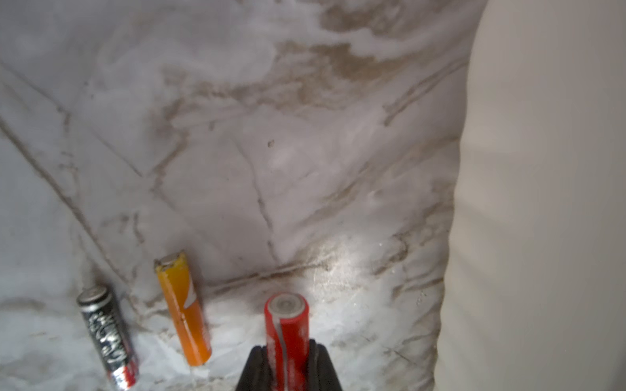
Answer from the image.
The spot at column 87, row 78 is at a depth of 7.3 centimetres.
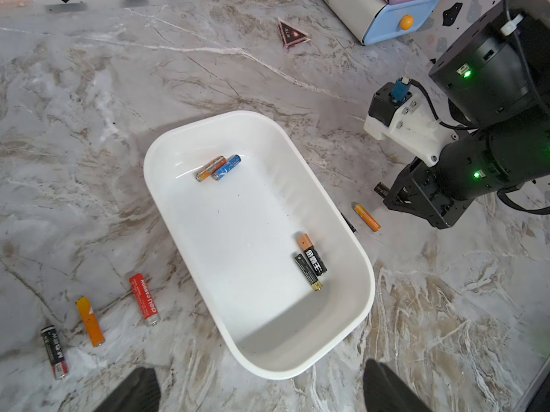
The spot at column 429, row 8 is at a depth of 60.2 centimetres.
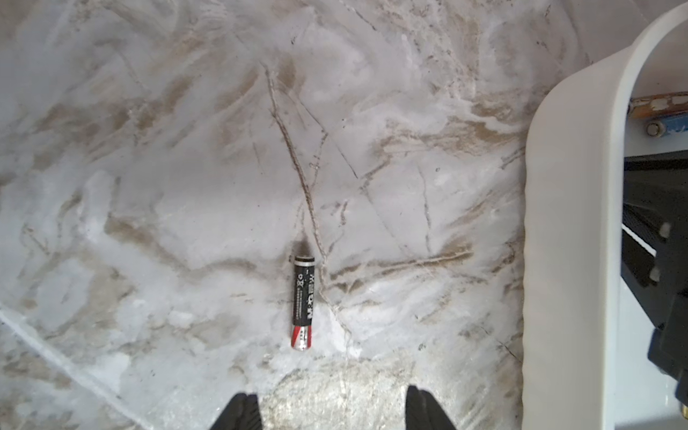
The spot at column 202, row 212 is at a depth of 17.0 centimetres.
